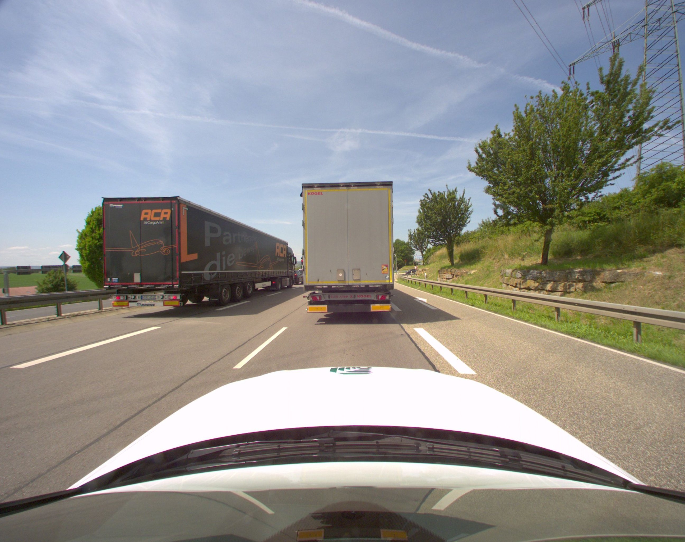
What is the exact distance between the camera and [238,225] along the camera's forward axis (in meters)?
12.8

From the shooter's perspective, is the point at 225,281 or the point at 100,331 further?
the point at 225,281

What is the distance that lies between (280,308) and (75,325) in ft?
19.9

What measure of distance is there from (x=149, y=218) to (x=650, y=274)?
631 inches

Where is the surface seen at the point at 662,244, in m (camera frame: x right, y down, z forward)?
(11.06, -0.86, 9.00)

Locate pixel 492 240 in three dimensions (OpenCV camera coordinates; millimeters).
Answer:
(11777, -2277, 20810)

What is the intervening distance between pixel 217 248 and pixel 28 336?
5.56 metres

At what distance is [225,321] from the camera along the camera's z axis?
8.00 m

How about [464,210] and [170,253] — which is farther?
[464,210]

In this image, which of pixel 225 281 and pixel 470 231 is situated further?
pixel 470 231

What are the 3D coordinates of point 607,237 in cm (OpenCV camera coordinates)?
(1137, -137, 1120)

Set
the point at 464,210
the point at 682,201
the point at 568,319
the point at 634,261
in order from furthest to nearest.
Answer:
the point at 464,210
the point at 682,201
the point at 634,261
the point at 568,319

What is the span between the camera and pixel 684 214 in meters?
9.26

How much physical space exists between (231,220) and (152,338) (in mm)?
7281

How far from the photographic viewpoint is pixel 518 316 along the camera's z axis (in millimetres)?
8013

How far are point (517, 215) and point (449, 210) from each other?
1072 cm

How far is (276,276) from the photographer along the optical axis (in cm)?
1942

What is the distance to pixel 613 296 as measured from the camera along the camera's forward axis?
813 centimetres

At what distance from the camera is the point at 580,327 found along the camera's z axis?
5943mm

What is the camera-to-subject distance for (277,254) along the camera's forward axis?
1901 centimetres

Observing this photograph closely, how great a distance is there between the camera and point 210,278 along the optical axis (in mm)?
10177

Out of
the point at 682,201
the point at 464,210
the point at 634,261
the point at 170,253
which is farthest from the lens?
the point at 464,210

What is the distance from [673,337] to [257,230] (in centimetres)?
1624
